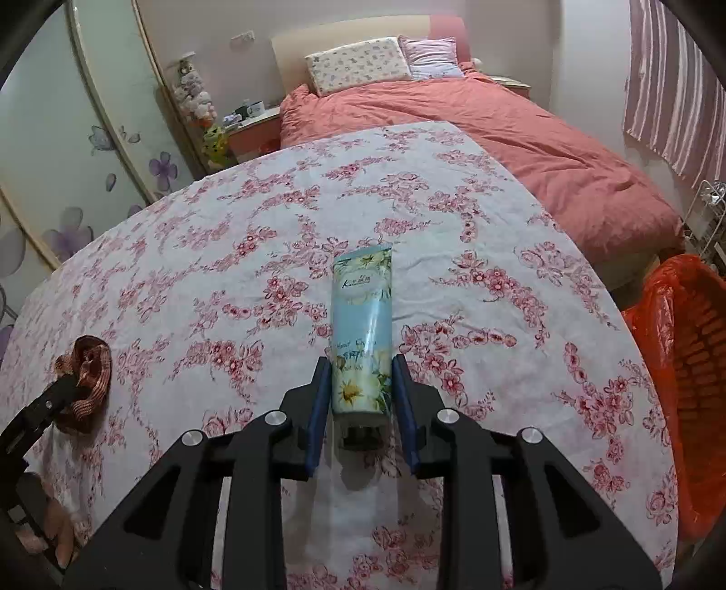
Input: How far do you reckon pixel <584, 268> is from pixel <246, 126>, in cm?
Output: 196.3
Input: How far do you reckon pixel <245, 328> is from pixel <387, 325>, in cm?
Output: 8.6
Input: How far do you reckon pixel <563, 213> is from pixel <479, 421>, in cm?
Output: 63.2
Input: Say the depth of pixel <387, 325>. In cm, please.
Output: 12.4
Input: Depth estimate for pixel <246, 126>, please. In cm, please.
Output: 148.9
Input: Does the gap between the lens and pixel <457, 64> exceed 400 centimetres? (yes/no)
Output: no
